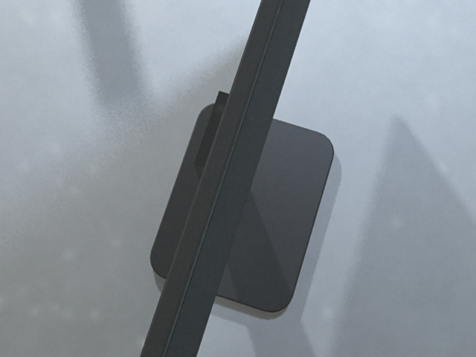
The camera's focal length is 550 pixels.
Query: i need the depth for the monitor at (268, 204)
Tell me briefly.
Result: About 63.5 cm.
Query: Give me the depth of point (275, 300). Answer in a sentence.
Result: I'd estimate 61.3 cm.
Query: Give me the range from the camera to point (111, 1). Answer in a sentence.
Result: It's 69.9 cm away.
